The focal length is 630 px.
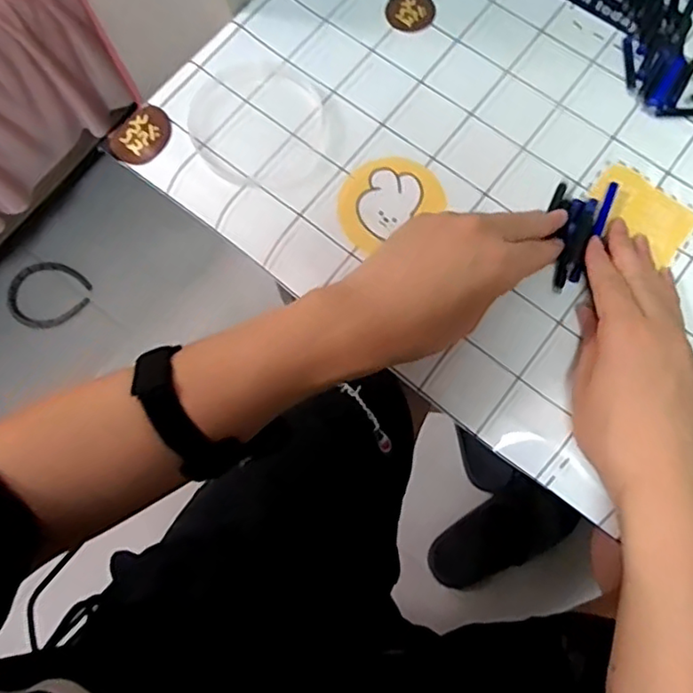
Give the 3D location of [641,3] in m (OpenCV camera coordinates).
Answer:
(0.239, -0.278, 0.488)

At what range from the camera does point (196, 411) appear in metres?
0.351

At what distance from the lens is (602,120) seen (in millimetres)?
466

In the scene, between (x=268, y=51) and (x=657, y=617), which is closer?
(x=657, y=617)

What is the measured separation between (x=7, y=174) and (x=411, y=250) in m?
0.936

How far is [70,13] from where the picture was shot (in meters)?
0.916

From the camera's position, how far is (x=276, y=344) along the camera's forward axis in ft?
1.144

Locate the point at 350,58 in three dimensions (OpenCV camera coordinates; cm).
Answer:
(0.3, -23.1, 48.9)

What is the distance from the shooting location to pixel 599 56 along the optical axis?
479 mm

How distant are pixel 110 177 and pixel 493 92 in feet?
3.174

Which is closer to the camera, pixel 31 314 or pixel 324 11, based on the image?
pixel 324 11

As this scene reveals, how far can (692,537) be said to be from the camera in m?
0.330

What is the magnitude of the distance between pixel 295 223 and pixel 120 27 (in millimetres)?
1045

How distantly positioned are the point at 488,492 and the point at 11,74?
1013 millimetres

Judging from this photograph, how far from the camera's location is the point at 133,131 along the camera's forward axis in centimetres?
47.4

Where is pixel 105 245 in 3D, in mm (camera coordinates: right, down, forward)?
(-467, -197, 1216)

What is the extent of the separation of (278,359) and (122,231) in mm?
972

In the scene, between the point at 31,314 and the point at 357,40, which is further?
the point at 31,314

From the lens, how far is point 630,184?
0.451 m

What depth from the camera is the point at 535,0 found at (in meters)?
0.497

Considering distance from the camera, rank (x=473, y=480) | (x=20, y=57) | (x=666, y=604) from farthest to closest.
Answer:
(x=473, y=480) > (x=20, y=57) > (x=666, y=604)

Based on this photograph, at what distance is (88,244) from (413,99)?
3.069 feet

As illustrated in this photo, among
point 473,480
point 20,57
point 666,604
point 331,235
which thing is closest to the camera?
point 666,604
